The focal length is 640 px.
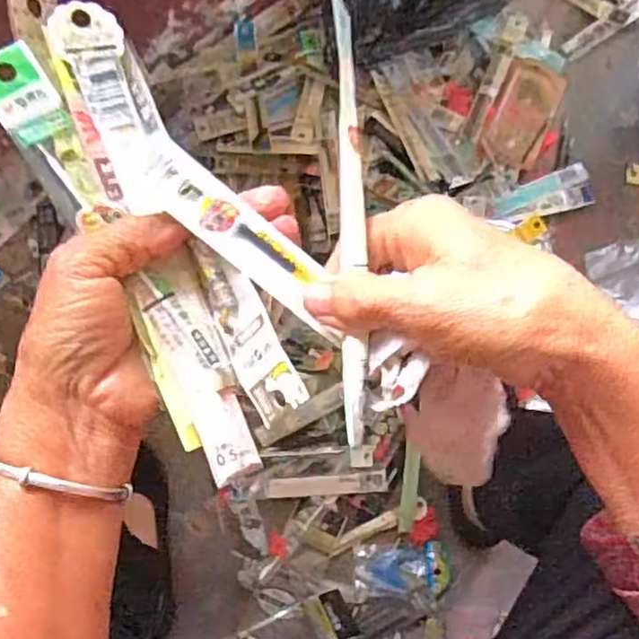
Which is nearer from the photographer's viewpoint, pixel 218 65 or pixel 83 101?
pixel 83 101

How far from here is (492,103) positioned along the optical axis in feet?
2.76

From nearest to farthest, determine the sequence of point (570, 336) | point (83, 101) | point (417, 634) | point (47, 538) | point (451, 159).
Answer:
point (570, 336)
point (47, 538)
point (83, 101)
point (417, 634)
point (451, 159)

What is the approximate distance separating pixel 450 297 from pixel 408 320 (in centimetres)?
1.7

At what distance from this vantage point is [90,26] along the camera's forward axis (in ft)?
1.00

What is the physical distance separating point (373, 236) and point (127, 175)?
4.28 inches

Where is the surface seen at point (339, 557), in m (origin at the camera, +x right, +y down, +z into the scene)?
(0.024, 0.279, 0.702)

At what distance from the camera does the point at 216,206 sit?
0.28m

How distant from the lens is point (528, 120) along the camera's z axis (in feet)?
2.75

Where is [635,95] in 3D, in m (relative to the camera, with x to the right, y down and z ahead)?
(0.403, -0.273, 0.847)

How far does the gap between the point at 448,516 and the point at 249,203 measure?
0.53m

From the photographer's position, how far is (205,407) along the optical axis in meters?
0.28

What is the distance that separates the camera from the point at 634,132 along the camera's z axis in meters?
0.83

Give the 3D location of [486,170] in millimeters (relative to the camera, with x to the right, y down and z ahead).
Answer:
(208, -173, 817)

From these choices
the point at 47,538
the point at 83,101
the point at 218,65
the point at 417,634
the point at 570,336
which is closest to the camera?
the point at 570,336

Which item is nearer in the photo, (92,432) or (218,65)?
(92,432)

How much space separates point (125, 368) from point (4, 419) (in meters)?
0.05

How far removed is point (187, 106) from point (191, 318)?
600 millimetres

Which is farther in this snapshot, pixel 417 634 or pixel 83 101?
pixel 417 634

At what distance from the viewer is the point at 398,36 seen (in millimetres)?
840

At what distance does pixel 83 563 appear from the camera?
265 millimetres

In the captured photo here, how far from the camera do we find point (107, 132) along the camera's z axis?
296 millimetres

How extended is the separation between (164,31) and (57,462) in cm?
69.3
